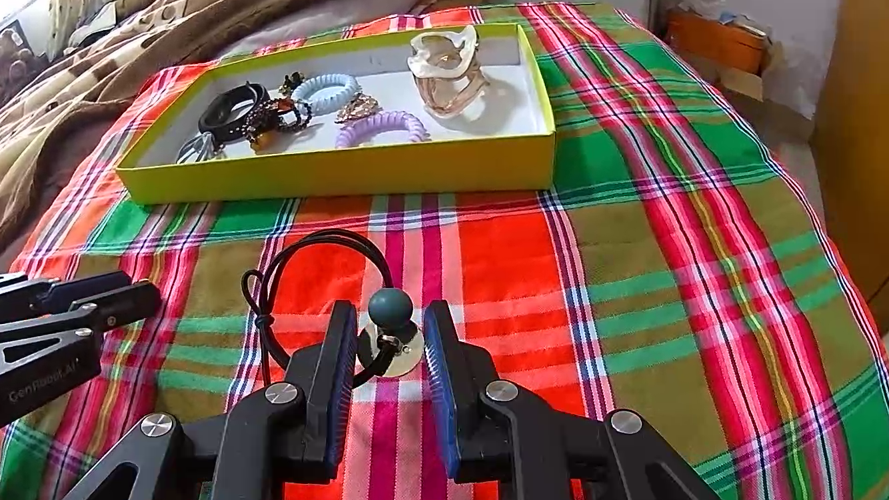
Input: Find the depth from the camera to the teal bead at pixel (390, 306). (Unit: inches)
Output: 4.5
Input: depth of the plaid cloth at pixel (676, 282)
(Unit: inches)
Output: 5.6
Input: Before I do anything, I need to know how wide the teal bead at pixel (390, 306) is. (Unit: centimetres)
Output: 1.3
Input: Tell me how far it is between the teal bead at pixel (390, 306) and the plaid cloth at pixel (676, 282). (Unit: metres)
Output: 0.126
